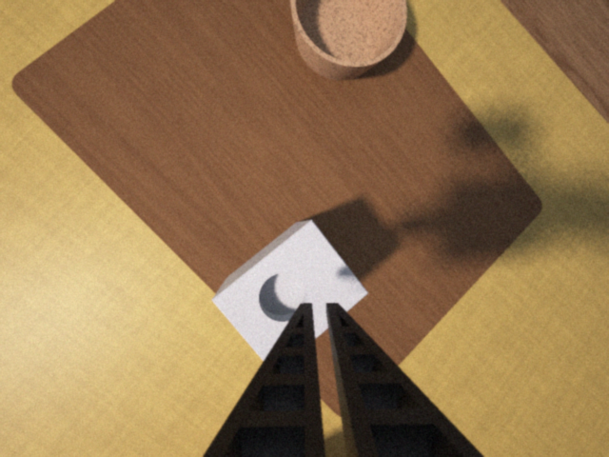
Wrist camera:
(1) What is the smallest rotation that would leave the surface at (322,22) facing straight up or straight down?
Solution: about 0°
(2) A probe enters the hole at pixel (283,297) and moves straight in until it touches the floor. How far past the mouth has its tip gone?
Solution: about 1.0 centimeters
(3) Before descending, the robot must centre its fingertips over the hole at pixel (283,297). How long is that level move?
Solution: about 1.2 centimeters
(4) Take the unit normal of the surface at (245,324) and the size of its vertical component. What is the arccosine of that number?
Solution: about 0°
